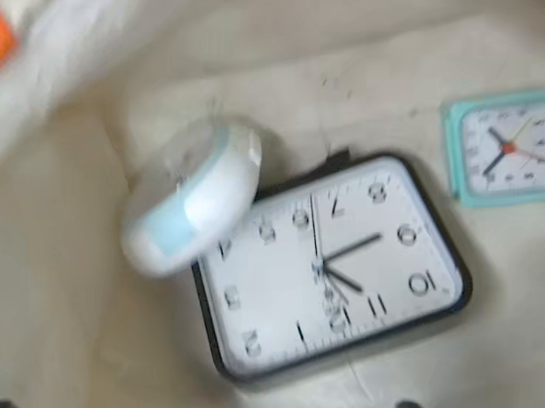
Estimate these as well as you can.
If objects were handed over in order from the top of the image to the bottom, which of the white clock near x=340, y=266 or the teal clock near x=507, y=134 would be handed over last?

the white clock

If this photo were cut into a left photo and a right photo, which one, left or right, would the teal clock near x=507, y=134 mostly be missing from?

left

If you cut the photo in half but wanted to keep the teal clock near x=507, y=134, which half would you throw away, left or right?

left

